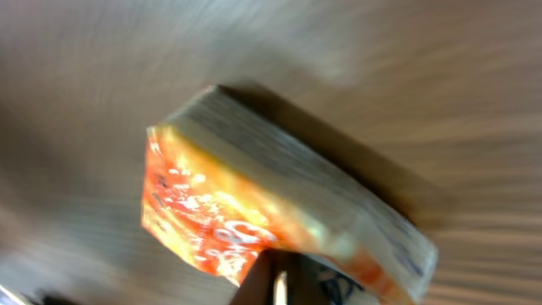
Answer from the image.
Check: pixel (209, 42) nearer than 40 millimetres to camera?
No.

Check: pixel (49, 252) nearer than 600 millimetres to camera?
Yes.

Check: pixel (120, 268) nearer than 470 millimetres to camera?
Yes.

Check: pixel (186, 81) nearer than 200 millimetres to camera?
Yes.

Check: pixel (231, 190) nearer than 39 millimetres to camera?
No.

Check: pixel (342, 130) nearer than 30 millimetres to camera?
No.

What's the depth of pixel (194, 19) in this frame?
77 millimetres.

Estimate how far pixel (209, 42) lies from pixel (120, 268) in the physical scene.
204 millimetres.

